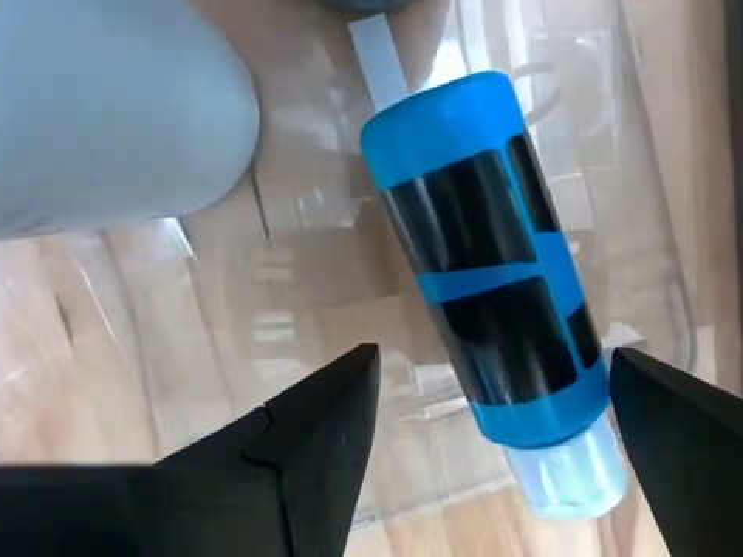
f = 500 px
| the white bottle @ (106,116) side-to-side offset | 6cm left |
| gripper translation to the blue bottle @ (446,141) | 1cm left, 5cm up, 1cm back |
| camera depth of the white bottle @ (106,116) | 7cm |
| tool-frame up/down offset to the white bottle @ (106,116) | 5cm up |
